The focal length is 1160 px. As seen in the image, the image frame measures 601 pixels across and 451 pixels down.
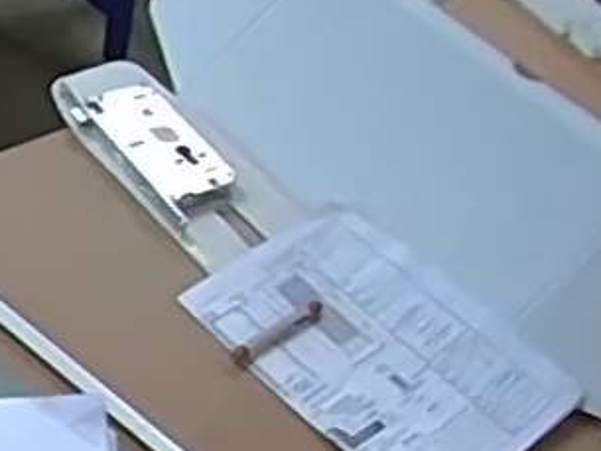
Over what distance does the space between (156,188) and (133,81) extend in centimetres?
14.7

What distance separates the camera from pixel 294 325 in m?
1.028

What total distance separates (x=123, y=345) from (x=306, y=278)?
191mm

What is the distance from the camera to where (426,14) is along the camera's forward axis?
1216 millimetres

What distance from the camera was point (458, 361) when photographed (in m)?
1.038

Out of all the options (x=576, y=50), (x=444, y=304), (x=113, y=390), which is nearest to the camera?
(x=113, y=390)

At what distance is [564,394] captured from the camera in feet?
3.407

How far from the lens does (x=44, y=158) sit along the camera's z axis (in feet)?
3.683

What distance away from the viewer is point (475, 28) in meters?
1.212

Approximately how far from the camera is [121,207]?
1100 mm

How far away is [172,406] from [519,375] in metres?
0.309

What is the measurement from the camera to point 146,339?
3.260 feet

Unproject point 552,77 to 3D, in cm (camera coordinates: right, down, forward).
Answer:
(24.4, -14.4, 117.5)

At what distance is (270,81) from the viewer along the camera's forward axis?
1.195 metres

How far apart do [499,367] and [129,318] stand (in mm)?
327

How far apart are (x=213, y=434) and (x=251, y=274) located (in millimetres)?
176

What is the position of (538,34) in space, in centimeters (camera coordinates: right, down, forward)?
(24.0, -19.5, 122.5)

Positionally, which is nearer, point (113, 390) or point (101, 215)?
point (113, 390)

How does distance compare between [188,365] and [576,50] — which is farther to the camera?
[576,50]

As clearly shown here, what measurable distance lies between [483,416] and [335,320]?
150mm

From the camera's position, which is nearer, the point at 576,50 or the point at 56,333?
the point at 56,333

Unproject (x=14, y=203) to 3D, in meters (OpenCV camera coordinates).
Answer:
(-0.269, -0.021, 1.074)

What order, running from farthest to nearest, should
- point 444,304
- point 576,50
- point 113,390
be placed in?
point 576,50
point 444,304
point 113,390
